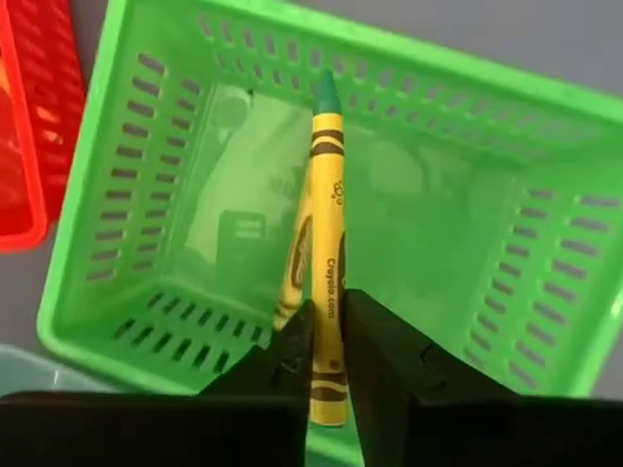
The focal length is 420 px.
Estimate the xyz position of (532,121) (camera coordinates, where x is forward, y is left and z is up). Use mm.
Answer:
(120, -60, 31)

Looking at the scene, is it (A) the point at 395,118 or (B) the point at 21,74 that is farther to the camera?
(A) the point at 395,118

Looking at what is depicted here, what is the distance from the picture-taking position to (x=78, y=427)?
0.033 metres

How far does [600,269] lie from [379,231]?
2.81 inches

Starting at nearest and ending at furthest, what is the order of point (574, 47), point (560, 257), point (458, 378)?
point (458, 378)
point (560, 257)
point (574, 47)

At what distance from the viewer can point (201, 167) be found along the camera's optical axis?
0.546ft

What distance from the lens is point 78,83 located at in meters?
0.157

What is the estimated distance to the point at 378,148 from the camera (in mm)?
163

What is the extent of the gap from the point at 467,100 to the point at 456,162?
46 millimetres

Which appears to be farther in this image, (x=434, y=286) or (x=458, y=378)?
(x=434, y=286)

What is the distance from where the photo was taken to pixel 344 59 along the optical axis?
0.384 feet

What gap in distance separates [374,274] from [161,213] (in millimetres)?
87

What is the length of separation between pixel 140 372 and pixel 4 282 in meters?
0.109

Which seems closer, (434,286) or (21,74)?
(21,74)

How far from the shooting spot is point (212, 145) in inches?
6.51

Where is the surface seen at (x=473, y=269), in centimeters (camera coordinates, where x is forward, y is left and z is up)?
(16.8, -6.2, -1.4)

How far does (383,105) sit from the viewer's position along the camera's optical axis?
0.466 ft

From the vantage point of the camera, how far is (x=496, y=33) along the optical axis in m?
0.160

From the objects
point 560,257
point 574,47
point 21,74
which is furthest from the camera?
point 574,47

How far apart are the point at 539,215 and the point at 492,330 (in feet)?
0.139

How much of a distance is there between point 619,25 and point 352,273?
13.0 cm

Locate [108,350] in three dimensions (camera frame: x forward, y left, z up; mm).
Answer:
(124, 63, -36)

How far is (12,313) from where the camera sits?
18.0 centimetres
